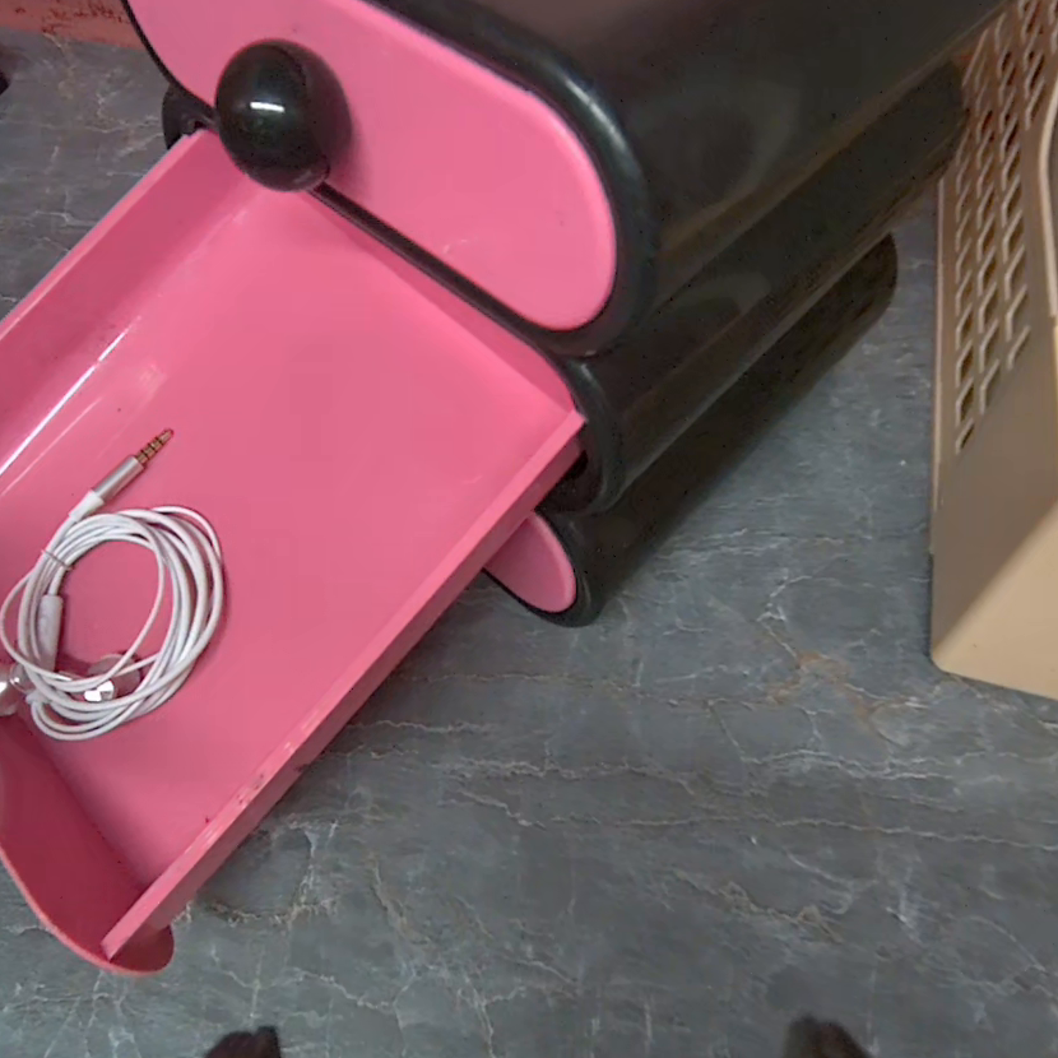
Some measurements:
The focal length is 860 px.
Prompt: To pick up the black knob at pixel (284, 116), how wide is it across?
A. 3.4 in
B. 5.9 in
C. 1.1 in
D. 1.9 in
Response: C.

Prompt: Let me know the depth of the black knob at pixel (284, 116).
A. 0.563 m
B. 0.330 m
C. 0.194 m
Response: C.

